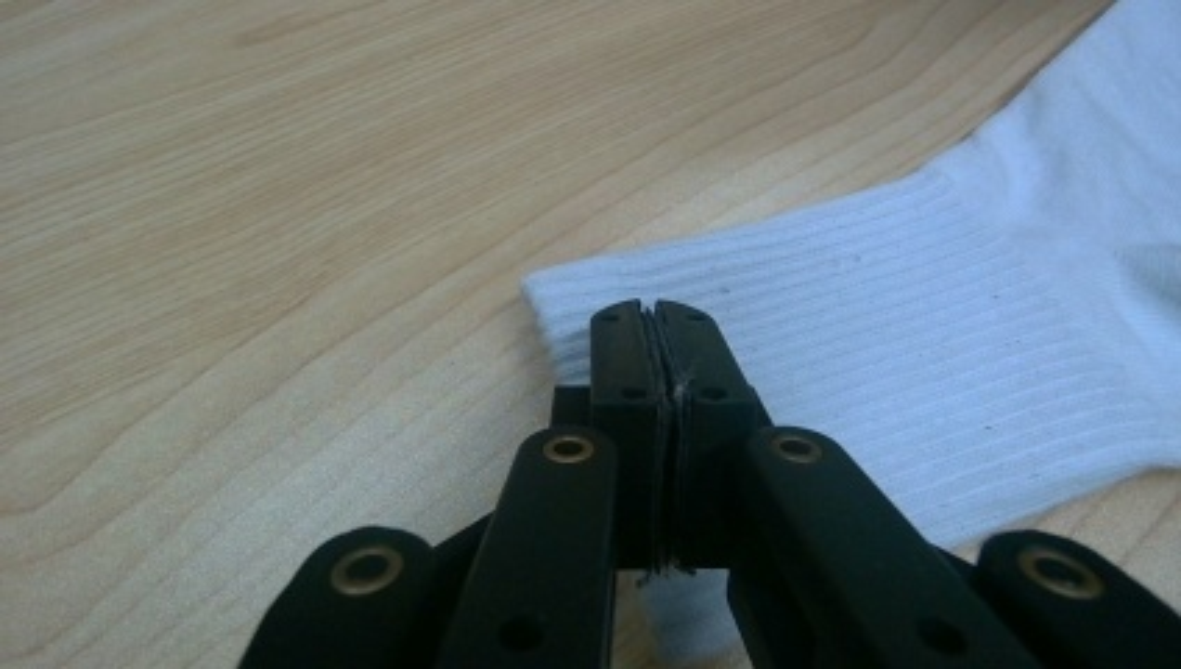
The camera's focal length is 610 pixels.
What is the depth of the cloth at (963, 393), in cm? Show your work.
Physical span ≈ 7.2 cm
Edge pixels: (869, 190), (1020, 516)
Span in the image = √((1020 − 869)² + (516 − 190)²) = 359 px
Depth = focal length × physical span ÷ span in the image = 610 × 7.2 ÷ 359 = 12.2 cm
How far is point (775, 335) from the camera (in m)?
0.120
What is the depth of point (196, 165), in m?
0.148
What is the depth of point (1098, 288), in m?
0.121
